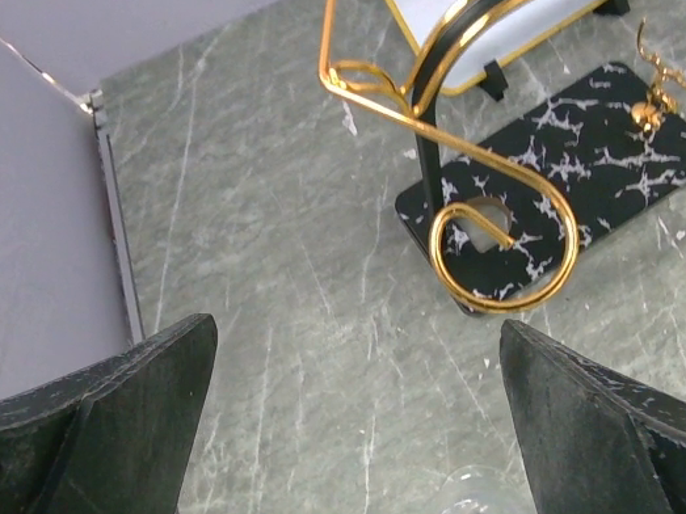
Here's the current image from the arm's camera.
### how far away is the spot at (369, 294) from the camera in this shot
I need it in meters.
0.490 m.

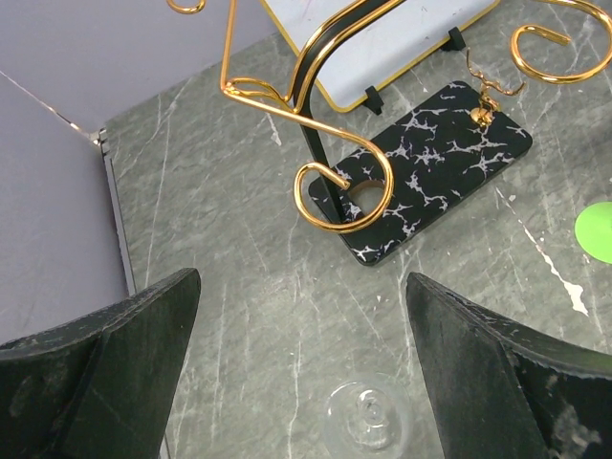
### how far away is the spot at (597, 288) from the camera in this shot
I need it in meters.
0.402 m.

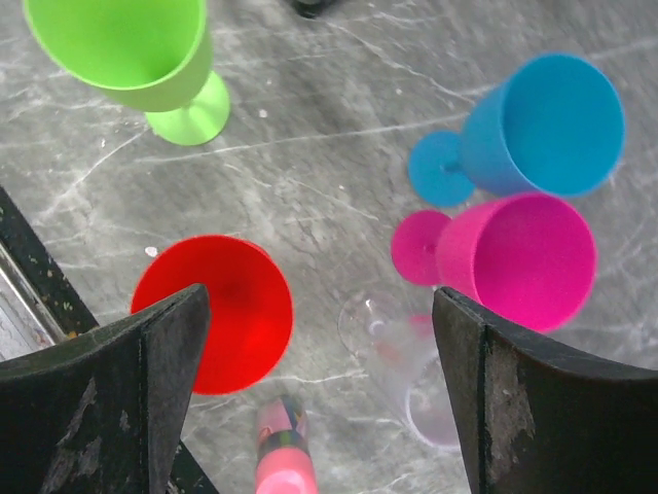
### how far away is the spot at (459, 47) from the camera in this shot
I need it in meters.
0.394 m.

